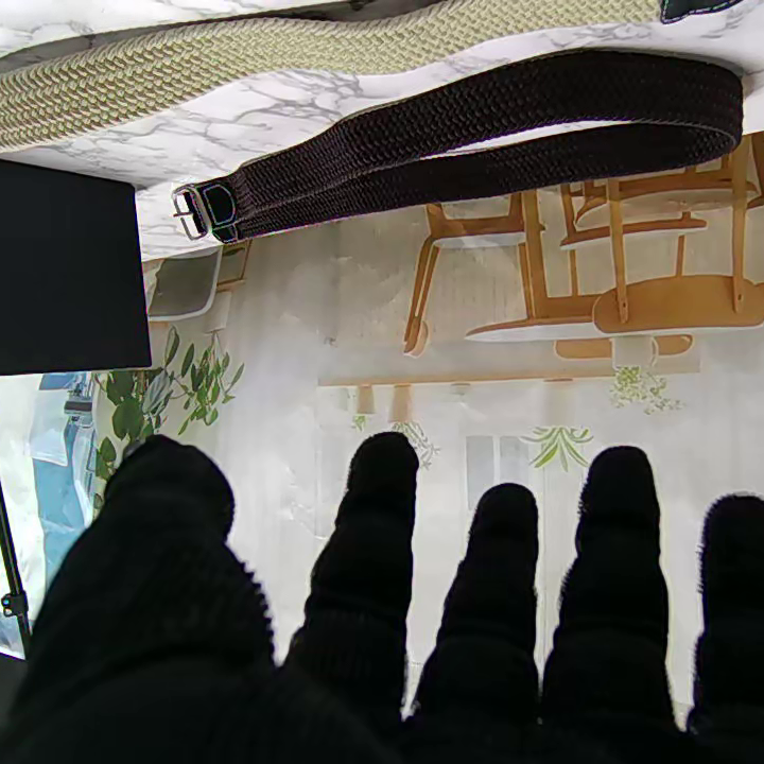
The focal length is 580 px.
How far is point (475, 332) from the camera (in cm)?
71.9
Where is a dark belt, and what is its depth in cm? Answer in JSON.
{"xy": [368, 168], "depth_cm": 36.1}
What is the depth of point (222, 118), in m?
0.34
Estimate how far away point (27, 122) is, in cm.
27.8
